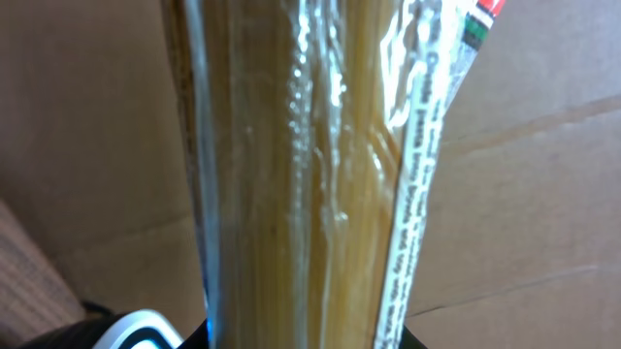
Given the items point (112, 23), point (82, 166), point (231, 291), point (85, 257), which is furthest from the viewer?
point (85, 257)

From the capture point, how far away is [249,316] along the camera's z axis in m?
0.06

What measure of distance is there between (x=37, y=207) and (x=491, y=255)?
1.026 feet

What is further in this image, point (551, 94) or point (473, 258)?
point (473, 258)

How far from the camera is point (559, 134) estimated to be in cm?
19.3

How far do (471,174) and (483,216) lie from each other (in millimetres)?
34

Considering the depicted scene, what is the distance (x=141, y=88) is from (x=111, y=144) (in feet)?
0.14

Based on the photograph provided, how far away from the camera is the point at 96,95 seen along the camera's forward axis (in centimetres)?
18.3

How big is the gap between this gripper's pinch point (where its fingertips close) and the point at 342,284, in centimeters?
3.8

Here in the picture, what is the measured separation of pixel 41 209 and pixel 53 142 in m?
0.05

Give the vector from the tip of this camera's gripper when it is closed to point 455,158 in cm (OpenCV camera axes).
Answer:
(9.4, -4.4, 10.3)

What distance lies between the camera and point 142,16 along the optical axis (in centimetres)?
16.9

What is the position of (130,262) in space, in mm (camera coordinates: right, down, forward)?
(-126, 63, 223)

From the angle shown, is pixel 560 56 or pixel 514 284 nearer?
pixel 560 56

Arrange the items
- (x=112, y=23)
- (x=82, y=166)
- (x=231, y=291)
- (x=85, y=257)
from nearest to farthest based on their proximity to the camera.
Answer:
(x=231, y=291), (x=112, y=23), (x=82, y=166), (x=85, y=257)

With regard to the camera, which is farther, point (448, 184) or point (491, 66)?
point (448, 184)

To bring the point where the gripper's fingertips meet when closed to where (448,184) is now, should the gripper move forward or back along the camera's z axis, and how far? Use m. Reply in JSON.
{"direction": "forward", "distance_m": 0.110}

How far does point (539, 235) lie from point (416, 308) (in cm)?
10.3

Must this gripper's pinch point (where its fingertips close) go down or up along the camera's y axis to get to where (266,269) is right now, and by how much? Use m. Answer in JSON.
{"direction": "up", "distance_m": 0.017}

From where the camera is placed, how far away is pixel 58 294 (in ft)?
0.68

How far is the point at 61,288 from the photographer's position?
0.21 m

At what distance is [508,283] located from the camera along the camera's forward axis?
0.768 ft

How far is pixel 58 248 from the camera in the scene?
21.4 centimetres

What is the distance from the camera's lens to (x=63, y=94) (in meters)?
0.18

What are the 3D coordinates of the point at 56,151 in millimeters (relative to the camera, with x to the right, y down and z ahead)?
(-157, -14, 195)

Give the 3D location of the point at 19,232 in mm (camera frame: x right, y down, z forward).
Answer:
(-178, 37, 193)

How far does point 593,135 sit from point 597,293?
0.13 meters
